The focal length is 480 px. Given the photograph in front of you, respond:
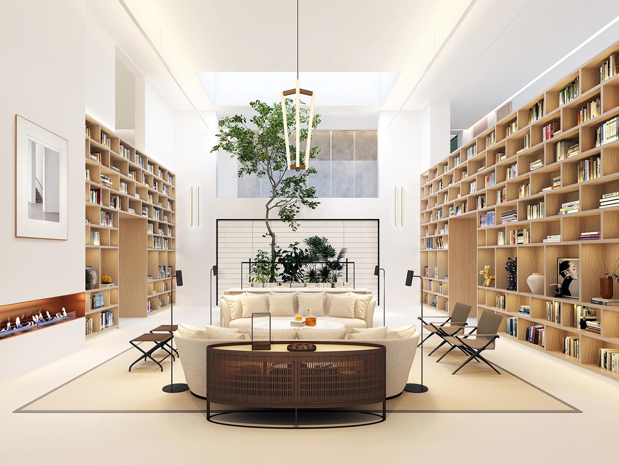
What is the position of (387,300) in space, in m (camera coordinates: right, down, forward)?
(2.22, 1.95, 13.63)

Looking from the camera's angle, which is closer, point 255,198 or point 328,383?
point 328,383

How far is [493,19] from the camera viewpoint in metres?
8.00

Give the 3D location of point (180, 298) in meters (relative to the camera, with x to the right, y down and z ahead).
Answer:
(-3.68, 1.87, 13.48)

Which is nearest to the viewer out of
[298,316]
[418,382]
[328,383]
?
[328,383]

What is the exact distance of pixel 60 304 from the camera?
7.09 metres

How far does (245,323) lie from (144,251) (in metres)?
4.63

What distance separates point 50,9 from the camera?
6.43 meters

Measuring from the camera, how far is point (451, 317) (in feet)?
24.0

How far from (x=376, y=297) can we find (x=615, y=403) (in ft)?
29.2

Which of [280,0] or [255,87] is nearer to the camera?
[280,0]

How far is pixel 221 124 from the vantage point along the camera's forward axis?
12.1 metres

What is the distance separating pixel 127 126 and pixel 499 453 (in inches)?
553

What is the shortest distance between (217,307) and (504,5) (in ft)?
31.3

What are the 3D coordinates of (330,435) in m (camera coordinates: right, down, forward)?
(0.17, 1.66, 3.90)

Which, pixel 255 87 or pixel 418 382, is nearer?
pixel 418 382

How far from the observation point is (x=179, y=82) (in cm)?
1141

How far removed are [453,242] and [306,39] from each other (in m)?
5.71

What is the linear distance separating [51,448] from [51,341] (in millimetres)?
3319

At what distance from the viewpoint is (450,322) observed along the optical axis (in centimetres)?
725

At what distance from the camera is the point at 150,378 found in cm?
562

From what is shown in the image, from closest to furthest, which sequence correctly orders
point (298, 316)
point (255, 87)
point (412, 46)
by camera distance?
point (298, 316), point (412, 46), point (255, 87)

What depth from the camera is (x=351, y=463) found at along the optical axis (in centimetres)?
338
